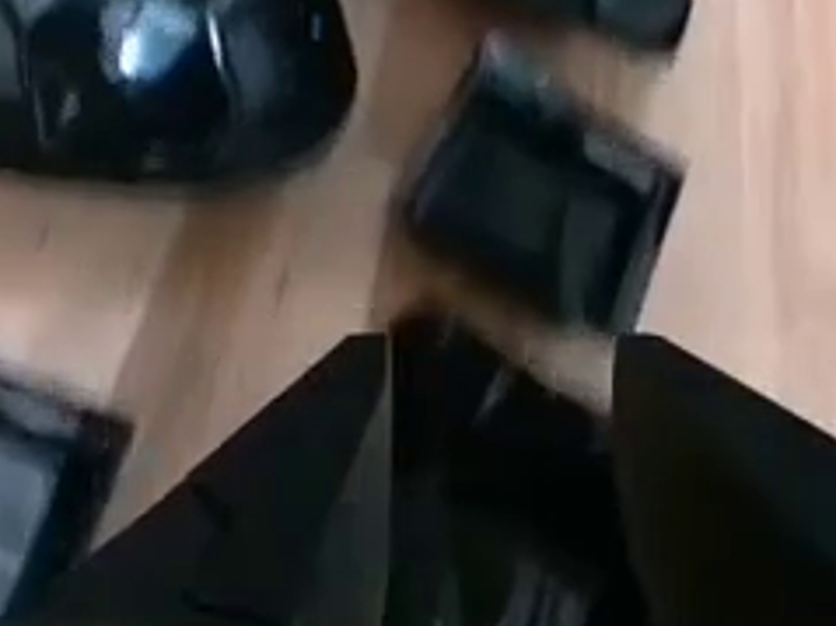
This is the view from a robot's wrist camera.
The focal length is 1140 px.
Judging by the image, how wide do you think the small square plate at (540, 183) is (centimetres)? 6 cm
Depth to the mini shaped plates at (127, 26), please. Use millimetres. 227 mm
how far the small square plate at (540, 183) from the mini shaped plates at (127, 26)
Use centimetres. 10 cm
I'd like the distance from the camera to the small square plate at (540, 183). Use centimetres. 27 cm
